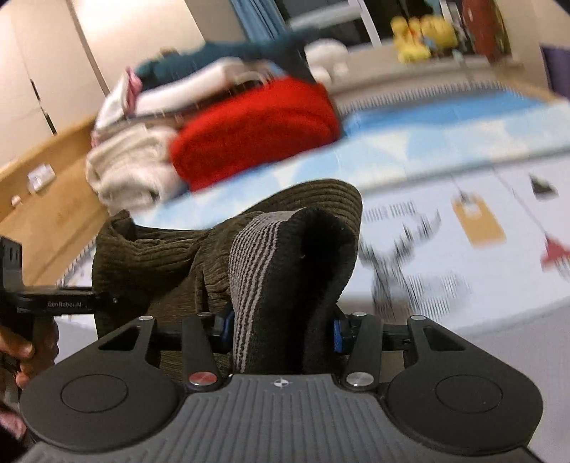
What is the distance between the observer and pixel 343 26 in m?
1.489

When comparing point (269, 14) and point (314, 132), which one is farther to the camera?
point (269, 14)

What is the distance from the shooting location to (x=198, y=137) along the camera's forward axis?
0.797 metres

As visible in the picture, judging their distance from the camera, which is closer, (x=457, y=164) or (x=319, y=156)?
(x=457, y=164)

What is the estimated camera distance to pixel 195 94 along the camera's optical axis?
2.677 ft

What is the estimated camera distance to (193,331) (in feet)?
0.269

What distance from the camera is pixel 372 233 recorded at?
0.400 meters

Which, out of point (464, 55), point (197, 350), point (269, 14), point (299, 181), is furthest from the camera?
point (269, 14)

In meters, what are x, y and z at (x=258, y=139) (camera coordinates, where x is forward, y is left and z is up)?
(0.780, 0.072, 0.311)

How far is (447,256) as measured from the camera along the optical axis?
0.977 feet

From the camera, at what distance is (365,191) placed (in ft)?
1.651

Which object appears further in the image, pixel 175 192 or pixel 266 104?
pixel 175 192

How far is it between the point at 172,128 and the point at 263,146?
1.423 feet

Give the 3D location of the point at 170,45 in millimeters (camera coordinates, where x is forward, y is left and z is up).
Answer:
(1078, 616, 1080)

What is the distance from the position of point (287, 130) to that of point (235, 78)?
11.96 inches

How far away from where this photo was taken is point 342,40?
5.161 ft

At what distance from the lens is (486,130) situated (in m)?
0.488

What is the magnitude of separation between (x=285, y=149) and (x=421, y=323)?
2.539ft

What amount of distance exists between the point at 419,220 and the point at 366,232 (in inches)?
3.53

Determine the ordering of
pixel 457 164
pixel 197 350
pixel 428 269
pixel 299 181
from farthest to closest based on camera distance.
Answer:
pixel 299 181, pixel 457 164, pixel 428 269, pixel 197 350

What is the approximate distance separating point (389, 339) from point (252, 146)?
0.799 metres

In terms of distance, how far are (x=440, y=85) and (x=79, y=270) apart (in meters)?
1.811

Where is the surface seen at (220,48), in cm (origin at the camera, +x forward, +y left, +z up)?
(80.8, 23.6, 74.0)
